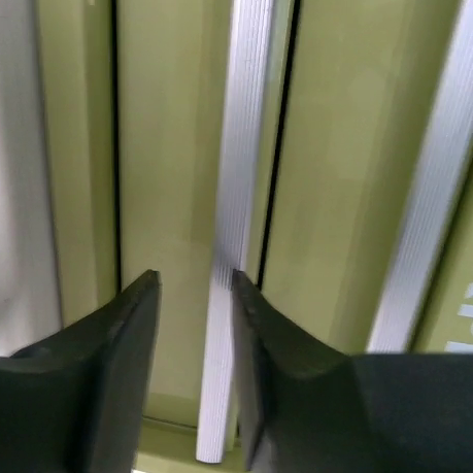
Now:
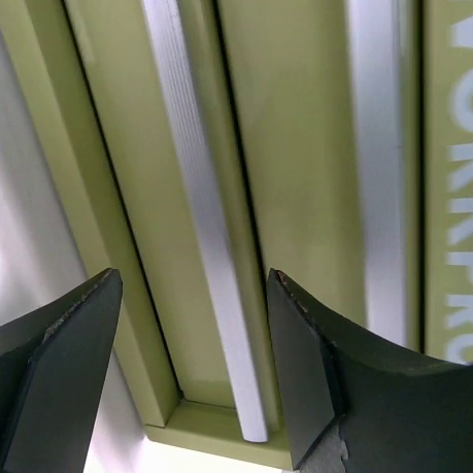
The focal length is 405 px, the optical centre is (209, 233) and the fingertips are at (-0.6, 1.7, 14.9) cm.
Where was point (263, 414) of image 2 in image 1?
[224, 433]
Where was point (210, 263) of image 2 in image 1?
[217, 274]
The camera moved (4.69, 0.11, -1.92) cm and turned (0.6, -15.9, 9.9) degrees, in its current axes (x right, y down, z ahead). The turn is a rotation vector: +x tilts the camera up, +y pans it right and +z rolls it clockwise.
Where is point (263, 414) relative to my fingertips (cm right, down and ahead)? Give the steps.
Match in image 1: (224, 433)
Lens distortion: small
Without the rotation = (224, 433) rotated by (-0.6, 15.9, -9.9) degrees = (379, 435)
Disparity in x = 379 − 263 = 116 px
Pixels from centre = 379 − 209 = 170 px
Depth = (focal length × move right − pixels from centre × move ahead) / disparity = (405 × 4.69 − 170 × (-1.92)) / 116 = (1899.45 − (-326.4)) / 116 = 2225.85 / 116 = 19.2 cm
Right of the camera = (x − centre x) × depth / focal length = (263 − 209) × 19.2 / 405 = 2.6 cm
Down from the camera = (y − centre y) × depth / focal length = (414 − 233) × 19.2 / 405 = 8.6 cm
From the fingertips = (right, down, depth) − fingertips = (2.6, 8.6, 19.2) − (-0.6, 1.7, 14.9) = (3.2, 6.9, 4.3) cm
Would closing now pinch that exact spot? no
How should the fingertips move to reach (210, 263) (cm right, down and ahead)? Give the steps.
Match in image 1: (217, 274)
Lens distortion: small
Without the rotation = (217, 274) rotated by (-0.6, 15.9, -9.9) degrees = (340, 268)
Disparity in x = 340 − 210 = 130 px
Pixels from centre = 340 − 209 = 131 px
Depth = (focal length × move right − pixels from centre × move ahead) / disparity = (405 × 4.69 − 131 × (-1.92)) / 130 = (1899.45 − (-251.52)) / 130 = 2150.97 / 130 = 16.5 cm
Right of the camera = (x − centre x) × depth / focal length = (210 − 209) × 16.5 / 405 = 0.0 cm
Down from the camera = (y − centre y) × depth / focal length = (263 − 233) × 16.5 / 405 = 1.2 cm
From the fingertips = (right, down, depth) − fingertips = (0.0, 1.2, 16.5) − (-0.6, 1.7, 14.9) = (0.6, -0.5, 1.6) cm
Would closing now pinch that exact spot? maybe
